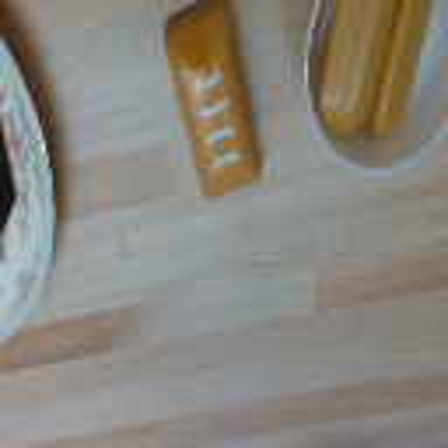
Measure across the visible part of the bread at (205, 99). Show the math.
Physical size ≈ 4.8 cm
Endpoints: (180, 105), (245, 91)
Size in the image = √((245 - 180)² + (105 - 91)²) = 66 px
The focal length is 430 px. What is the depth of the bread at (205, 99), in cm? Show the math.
Distance from the camera = focal length · physical size / size in the image = 430 · 4.8 / 66 = 31.3 cm
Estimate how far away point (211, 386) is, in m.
0.43
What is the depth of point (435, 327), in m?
0.40
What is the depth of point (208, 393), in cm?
43.5
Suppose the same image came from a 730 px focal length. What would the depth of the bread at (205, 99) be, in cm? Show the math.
Distance from the camera = focal length · physical size / size in the image = 730 · 4.8 / 66 = 53.1 cm
